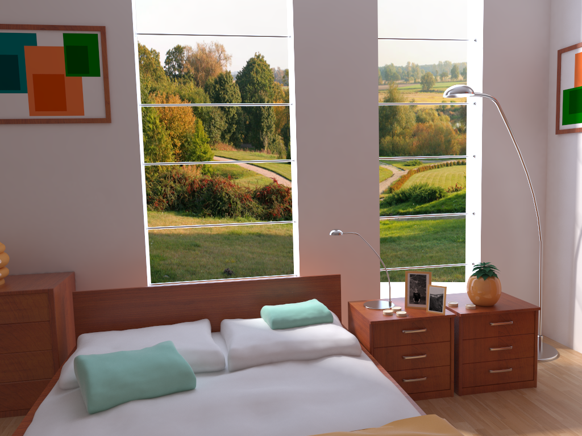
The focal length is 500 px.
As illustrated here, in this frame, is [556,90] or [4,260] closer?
[4,260]

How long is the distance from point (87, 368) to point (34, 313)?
0.71 meters

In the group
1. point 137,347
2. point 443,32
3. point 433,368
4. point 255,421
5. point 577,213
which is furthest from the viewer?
point 443,32

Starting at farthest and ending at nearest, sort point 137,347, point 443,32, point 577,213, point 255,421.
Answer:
point 443,32 > point 577,213 > point 137,347 > point 255,421

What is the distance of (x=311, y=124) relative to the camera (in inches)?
117

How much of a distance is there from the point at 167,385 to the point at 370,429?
2.60ft

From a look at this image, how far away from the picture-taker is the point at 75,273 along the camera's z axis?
2824 mm

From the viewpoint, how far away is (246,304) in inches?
109

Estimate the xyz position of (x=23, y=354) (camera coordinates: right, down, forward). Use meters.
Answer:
(-1.29, 0.66, 2.43)

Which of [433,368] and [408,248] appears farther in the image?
[408,248]

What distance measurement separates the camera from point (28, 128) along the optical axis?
8.90 feet

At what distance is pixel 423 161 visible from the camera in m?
5.03

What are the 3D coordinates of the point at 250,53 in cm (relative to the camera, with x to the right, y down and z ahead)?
(-40, -161, 492)

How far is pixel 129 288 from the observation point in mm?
2642

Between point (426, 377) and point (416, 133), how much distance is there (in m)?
3.06

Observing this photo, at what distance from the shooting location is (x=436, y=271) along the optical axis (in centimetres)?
513

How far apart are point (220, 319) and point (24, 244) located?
1.15m

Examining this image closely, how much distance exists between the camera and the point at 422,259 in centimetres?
513

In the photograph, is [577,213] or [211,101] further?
[211,101]

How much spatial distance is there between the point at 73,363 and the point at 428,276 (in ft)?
5.60

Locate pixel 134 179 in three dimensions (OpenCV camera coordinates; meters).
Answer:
(-0.88, -0.22, 2.83)

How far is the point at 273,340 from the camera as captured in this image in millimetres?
2278

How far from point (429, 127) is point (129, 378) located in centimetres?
398
